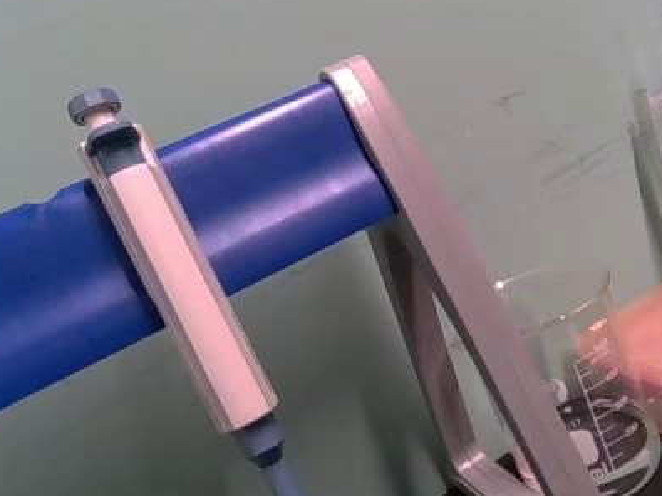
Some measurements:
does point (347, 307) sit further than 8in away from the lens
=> Yes.
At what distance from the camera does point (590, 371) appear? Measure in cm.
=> It's roughly 33.8cm from the lens.
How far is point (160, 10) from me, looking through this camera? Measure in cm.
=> The camera is 40.0cm from point (160, 10).
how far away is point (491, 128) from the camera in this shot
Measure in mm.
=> 451mm, roughly.
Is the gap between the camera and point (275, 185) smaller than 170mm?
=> No.
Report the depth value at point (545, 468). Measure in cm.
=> Estimated at 27.7cm.
